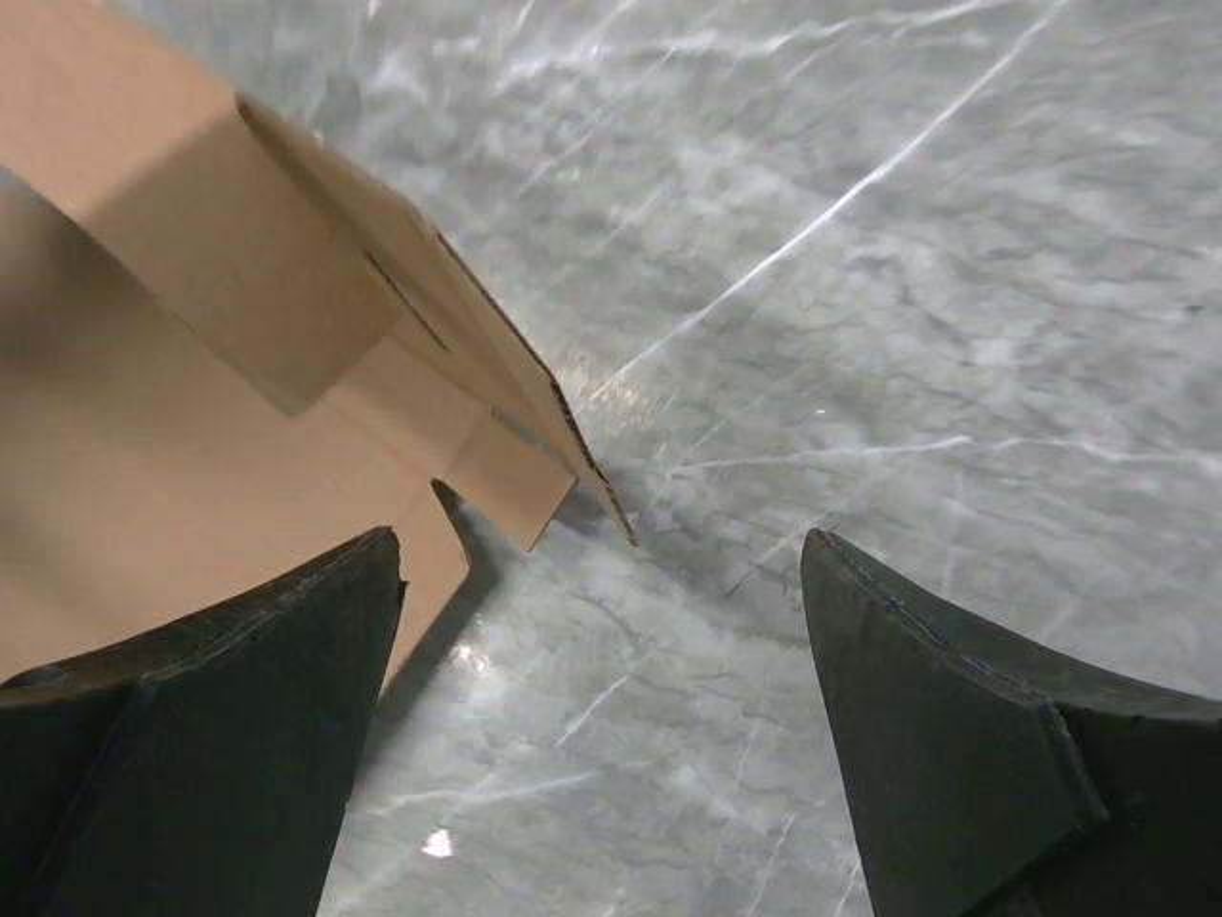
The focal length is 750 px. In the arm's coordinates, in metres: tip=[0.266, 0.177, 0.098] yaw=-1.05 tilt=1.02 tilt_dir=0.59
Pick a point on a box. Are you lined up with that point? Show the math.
Box: pixel (155, 363)
Going straight down, the gripper lands at: (647, 551)
Offset right in the image ≈ -0.175 m
Offset up in the image ≈ 0.066 m
Image right, in the arm's axes = (cos(yaw), sin(yaw)) = (cos(-1.05), sin(-1.05)) = (0.498, -0.867)
Image up, in the arm's axes = (-sin(yaw), cos(yaw)) = (0.867, 0.498)
Move = offset right × image right + offset up × image up = -0.175 × (0.498, -0.867) + 0.066 × (0.867, 0.498) = (-0.030, 0.185) m
New position = tip + move = (0.266, 0.177) + (-0.030, 0.185) = (0.236, 0.362) m
Length of the move = √((-0.030)² + 0.185²) = 0.187 m
Lined up (within 0.02 m)? 0.187 ≥ 0.02, so no
